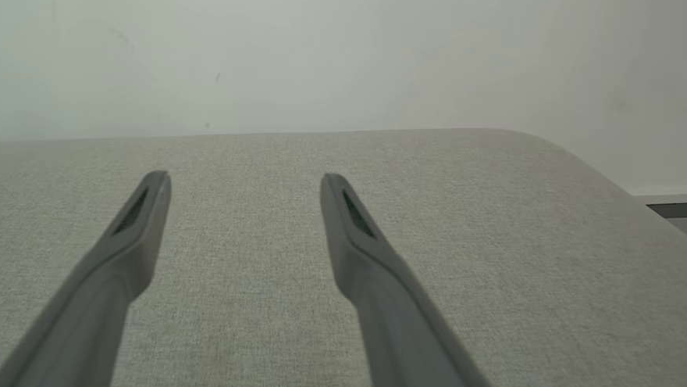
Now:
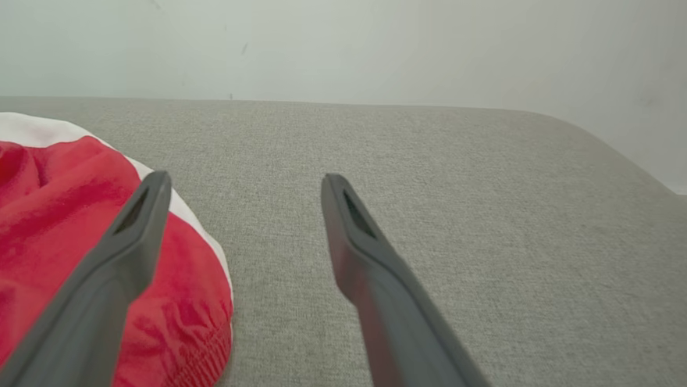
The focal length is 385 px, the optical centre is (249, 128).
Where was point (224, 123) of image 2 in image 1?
[193, 165]
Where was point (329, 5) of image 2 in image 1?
[299, 30]
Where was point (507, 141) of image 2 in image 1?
[480, 166]
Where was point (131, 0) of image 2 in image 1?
[100, 35]
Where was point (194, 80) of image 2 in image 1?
[169, 111]
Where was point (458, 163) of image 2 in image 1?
[431, 195]
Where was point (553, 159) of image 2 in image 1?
[525, 183]
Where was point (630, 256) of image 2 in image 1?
[606, 289]
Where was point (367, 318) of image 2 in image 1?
on the gripper
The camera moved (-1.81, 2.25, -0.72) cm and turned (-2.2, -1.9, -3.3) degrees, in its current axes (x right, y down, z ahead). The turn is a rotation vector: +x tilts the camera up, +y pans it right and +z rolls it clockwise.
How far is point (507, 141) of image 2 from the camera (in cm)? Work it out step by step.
In image 1: (480, 166)
Lens distortion: small
Corrected for the turn = (480, 166) rotated by (2.2, 1.9, 3.3) degrees = (495, 166)
Parallax in y = 166 − 141 = 25 px
Pixels from centre = 166 − 128 = 38 px
Depth = (focal length × move down − pixels from centre × move ahead) ÷ parallax = (385 × 2.25 − 38 × (-0.72)) ÷ 25 = (866.25 − (-27.36)) ÷ 25 = 893.61 ÷ 25 = 35.7 cm
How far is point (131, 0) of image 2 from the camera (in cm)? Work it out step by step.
In image 1: (100, 35)
Lens distortion: small
Corrected for the turn = (100, 35) rotated by (2.2, 1.9, 3.3) degrees = (119, 12)
Parallax in x = 119 − 131 = -12 px
Pixels from centre = 119 − 249 = -130 px
Depth = (focal length × move right − pixels from centre × move ahead) ÷ parallax = (385 × (-1.81) − (-130) × (-0.72)) ÷ (-12) = (-696.85 − 93.6) ÷ (-12) = -790.45 ÷ (-12) = 65.9 cm
